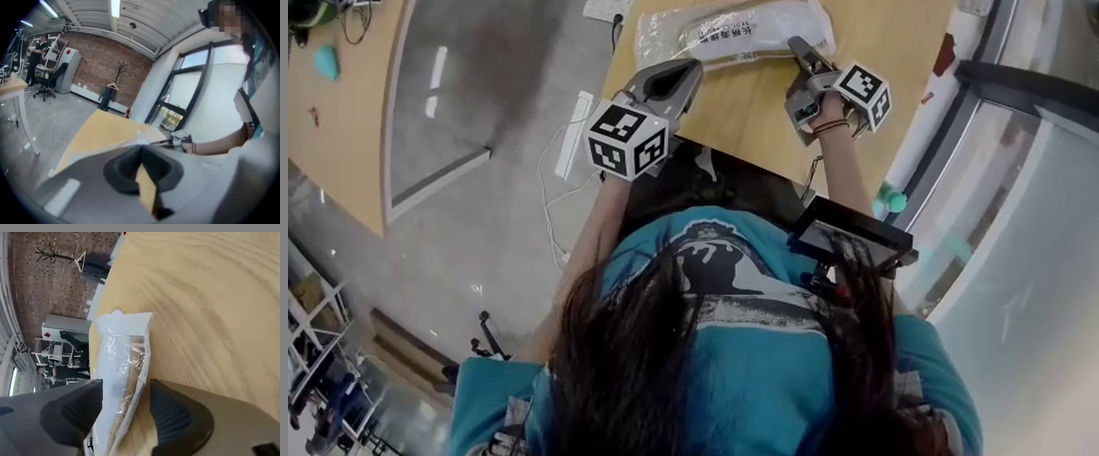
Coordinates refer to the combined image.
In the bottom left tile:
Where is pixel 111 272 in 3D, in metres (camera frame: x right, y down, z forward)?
(-0.083, -0.217, 0.277)

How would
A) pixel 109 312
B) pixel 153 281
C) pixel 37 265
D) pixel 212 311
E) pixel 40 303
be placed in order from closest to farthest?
pixel 212 311 → pixel 153 281 → pixel 109 312 → pixel 37 265 → pixel 40 303

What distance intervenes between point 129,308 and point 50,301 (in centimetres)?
306.2

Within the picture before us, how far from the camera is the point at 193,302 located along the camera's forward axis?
86 mm

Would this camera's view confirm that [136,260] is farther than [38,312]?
No

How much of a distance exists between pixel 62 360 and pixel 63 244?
377.3 cm

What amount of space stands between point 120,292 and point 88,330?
9.530 ft

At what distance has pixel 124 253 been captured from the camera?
21.3cm

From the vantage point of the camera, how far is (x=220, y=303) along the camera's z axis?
68 mm

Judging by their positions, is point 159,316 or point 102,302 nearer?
point 159,316

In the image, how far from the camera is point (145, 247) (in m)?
0.144

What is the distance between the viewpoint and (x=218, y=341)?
0.071m

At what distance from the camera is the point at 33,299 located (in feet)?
5.778

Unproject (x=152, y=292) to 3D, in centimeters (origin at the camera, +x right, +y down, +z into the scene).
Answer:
(1.8, -6.6, 12.8)

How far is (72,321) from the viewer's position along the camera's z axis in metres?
2.603

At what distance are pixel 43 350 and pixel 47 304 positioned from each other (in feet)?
6.356

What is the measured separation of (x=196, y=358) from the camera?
0.277ft
